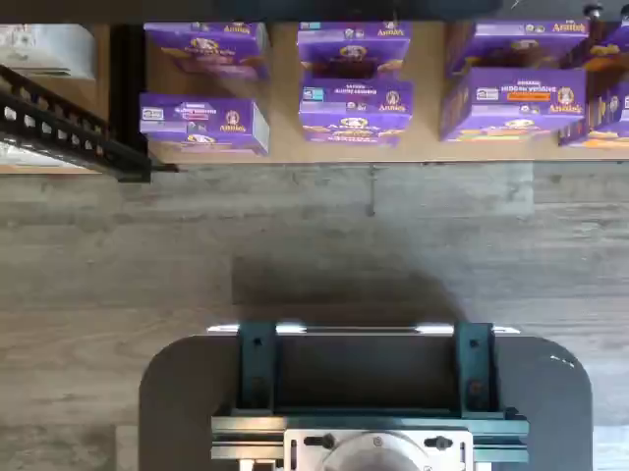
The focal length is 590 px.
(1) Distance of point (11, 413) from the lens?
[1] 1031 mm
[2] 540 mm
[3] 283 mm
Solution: 1
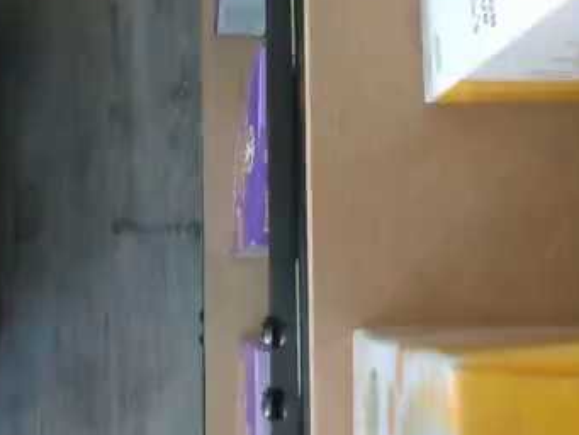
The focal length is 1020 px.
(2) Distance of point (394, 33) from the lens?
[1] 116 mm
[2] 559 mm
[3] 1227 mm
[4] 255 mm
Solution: 4
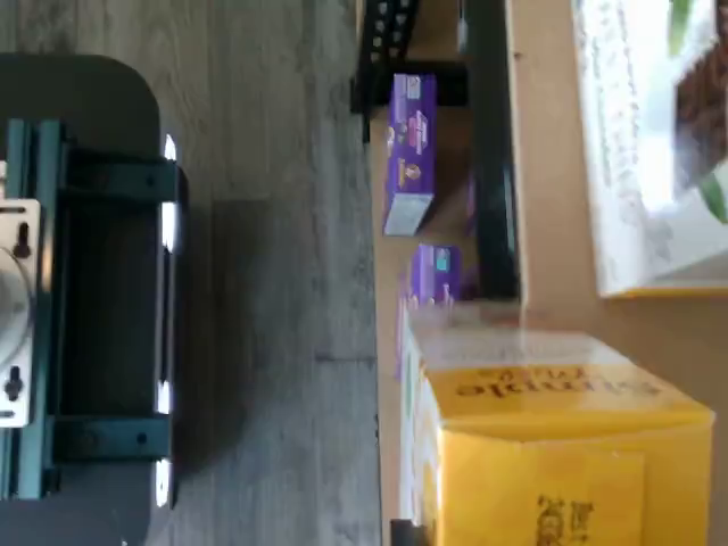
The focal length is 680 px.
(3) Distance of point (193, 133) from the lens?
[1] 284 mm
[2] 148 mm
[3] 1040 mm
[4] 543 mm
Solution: 3
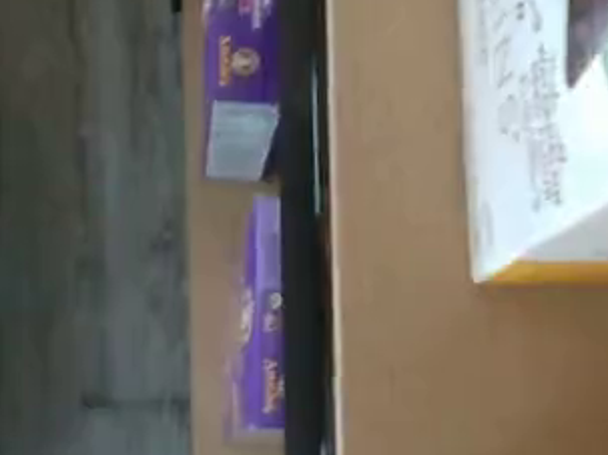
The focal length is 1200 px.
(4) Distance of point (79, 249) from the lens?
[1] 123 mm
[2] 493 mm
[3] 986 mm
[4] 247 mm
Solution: 3
